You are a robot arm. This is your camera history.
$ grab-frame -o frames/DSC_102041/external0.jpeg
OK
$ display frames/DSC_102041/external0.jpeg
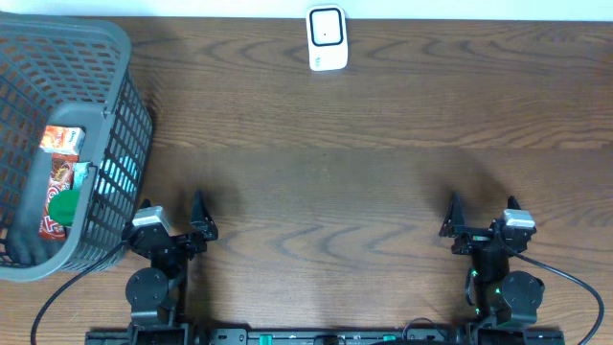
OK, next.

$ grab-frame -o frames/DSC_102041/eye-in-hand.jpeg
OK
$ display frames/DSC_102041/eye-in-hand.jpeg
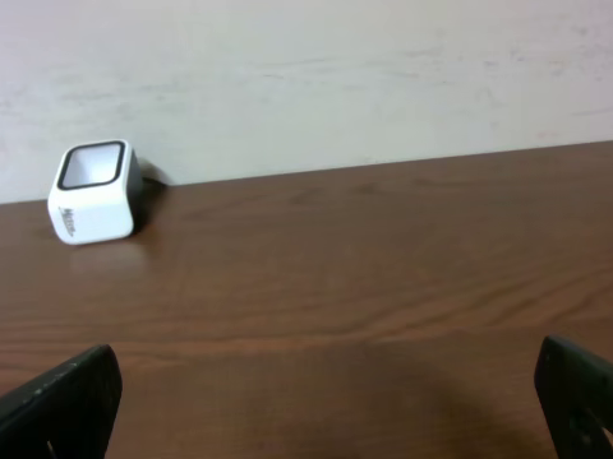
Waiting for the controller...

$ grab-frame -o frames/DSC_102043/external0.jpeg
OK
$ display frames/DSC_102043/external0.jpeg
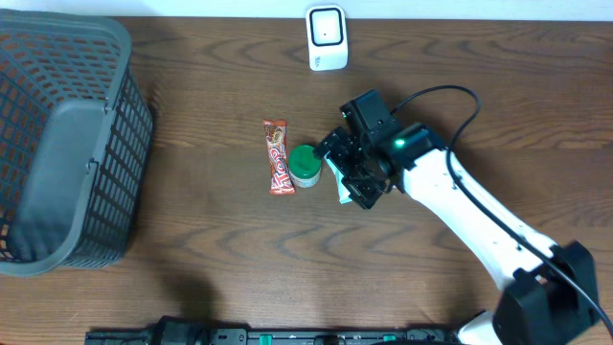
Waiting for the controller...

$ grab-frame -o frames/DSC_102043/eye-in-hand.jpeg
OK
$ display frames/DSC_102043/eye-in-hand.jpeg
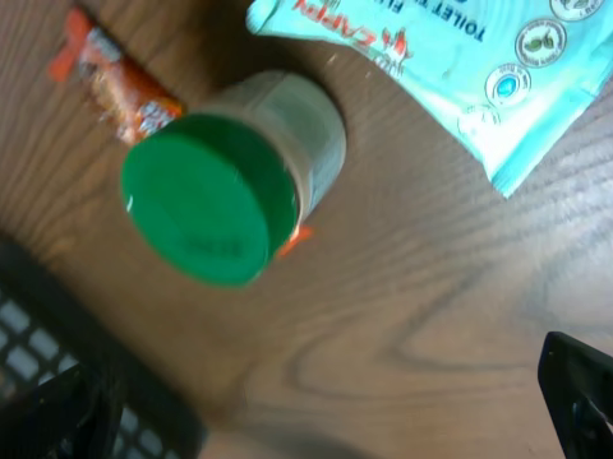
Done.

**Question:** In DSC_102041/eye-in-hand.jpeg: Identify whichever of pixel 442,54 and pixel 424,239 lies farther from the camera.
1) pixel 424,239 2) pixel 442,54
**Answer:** 2

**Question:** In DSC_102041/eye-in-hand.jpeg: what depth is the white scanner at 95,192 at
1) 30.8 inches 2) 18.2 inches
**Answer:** 2

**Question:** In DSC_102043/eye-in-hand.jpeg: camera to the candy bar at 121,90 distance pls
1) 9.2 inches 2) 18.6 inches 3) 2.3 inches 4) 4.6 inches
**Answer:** 1

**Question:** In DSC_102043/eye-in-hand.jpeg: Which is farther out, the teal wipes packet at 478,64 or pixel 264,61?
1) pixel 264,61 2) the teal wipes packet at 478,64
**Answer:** 1

